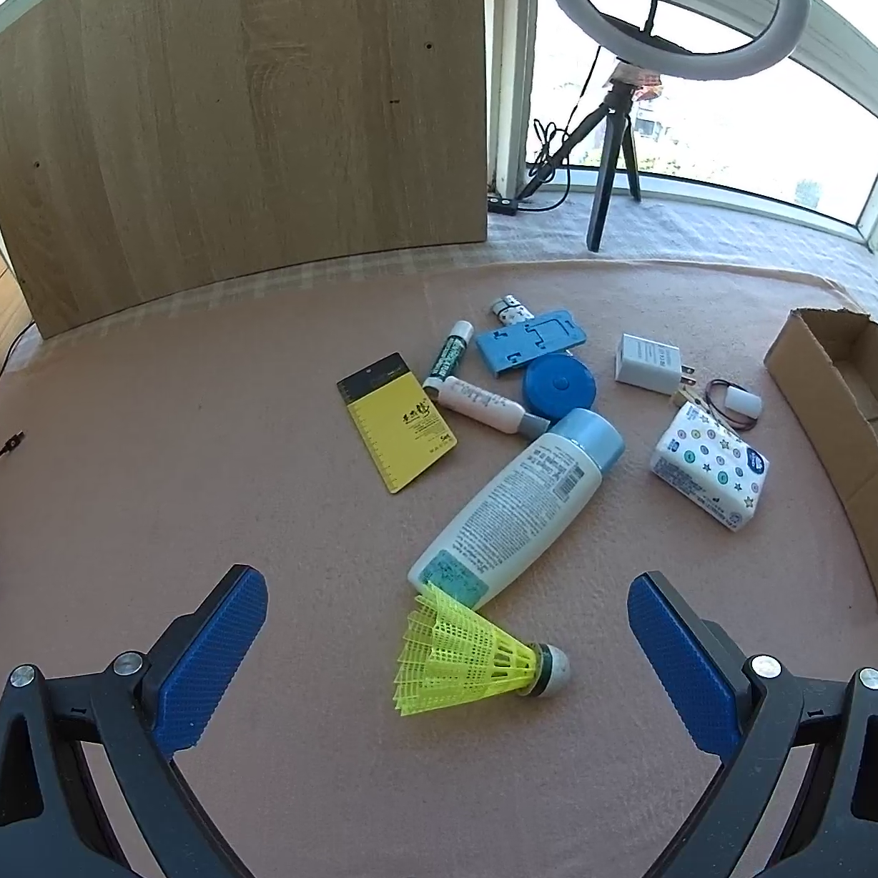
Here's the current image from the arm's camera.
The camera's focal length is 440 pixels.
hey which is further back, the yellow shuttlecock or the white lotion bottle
white lotion bottle
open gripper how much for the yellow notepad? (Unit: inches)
2.0
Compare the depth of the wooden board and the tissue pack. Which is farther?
wooden board
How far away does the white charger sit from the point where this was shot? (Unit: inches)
11.4
